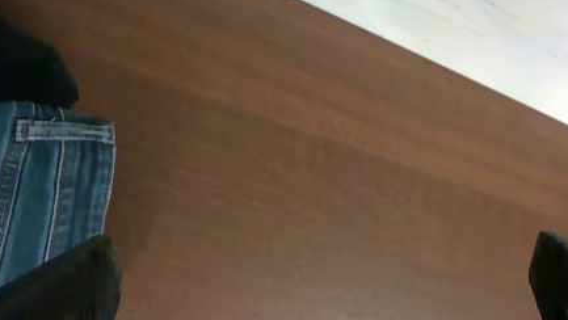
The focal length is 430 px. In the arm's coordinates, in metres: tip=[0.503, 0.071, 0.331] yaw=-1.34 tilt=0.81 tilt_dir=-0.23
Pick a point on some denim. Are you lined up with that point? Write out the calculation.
Denim: at (9, 159)
Where the gripper would land, going straight down: (168, 222)
Error right in the picture ~ -0.107 m
Error up in the picture ~ 0.039 m
Picture right, in the arm's axes = (cos(yaw), sin(yaw)) = (cos(-1.34), sin(-1.34)) = (0.229, -0.973)
Picture up, in the arm's axes = (-sin(yaw), cos(yaw)) = (0.973, 0.229)
Move = error right * picture right + error up * picture up = -0.107 * (0.229, -0.973) + 0.039 * (0.973, 0.229) = (0.013, 0.113) m
New position = tip + move = (0.503, 0.071) + (0.013, 0.113) = (0.516, 0.184) m
Distance to move = sqrt(0.013**2 + 0.113**2) = 0.114 m
Lined up (within 0.02 m)? 0.114 >= 0.02, so no
